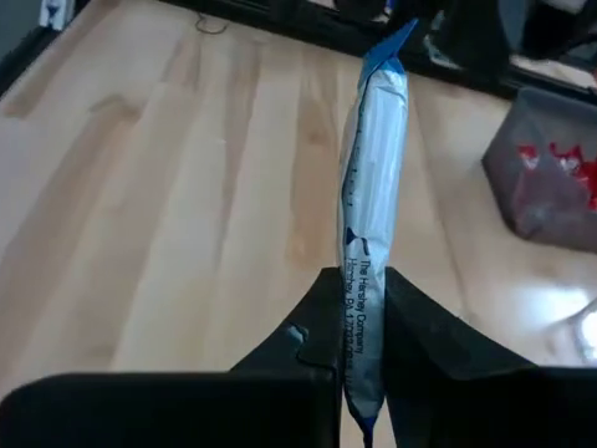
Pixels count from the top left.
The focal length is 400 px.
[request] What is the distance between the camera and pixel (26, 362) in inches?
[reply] 8.6
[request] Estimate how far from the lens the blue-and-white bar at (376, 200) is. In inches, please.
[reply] 3.6
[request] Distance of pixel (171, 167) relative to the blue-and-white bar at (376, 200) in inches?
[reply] 10.4
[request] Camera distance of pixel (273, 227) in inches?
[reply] 12.3
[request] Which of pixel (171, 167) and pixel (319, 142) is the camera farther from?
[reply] pixel (319, 142)
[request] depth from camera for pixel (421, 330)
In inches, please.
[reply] 2.8
